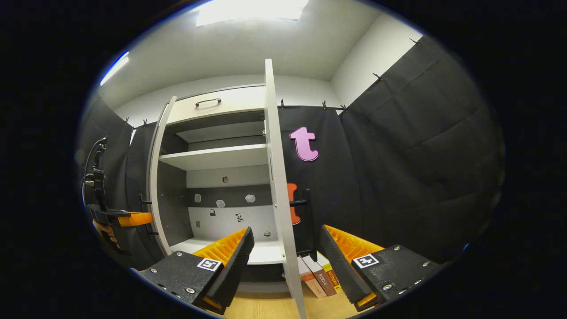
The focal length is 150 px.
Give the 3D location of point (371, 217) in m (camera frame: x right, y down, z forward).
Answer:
(0.436, 0.309, 0.565)

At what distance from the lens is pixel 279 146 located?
0.457 feet

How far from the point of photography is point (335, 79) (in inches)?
43.36

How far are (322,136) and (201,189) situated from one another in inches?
25.84

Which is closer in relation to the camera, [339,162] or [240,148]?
[240,148]

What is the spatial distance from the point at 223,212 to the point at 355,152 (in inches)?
27.87

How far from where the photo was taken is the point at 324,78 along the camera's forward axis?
119.0 cm

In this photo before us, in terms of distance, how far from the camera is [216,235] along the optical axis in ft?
1.475

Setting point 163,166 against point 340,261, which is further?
point 163,166

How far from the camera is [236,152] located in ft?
1.149

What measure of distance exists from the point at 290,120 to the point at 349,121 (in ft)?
1.112

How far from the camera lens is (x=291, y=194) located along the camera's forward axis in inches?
24.81

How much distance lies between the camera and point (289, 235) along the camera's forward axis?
0.387 feet

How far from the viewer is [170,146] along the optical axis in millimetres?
357

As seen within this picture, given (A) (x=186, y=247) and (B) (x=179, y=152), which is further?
(B) (x=179, y=152)

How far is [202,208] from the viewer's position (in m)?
0.469

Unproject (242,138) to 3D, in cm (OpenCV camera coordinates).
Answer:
(-16.6, -11.1, 53.4)

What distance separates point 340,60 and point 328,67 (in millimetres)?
149

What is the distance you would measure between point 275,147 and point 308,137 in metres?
0.609

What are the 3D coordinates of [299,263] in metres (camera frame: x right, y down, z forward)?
(0.045, 0.349, 0.328)

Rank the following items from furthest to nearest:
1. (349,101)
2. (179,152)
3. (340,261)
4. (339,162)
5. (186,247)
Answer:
(349,101) → (339,162) → (179,152) → (186,247) → (340,261)

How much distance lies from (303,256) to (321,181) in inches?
15.93

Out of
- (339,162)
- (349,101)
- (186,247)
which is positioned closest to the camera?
(186,247)
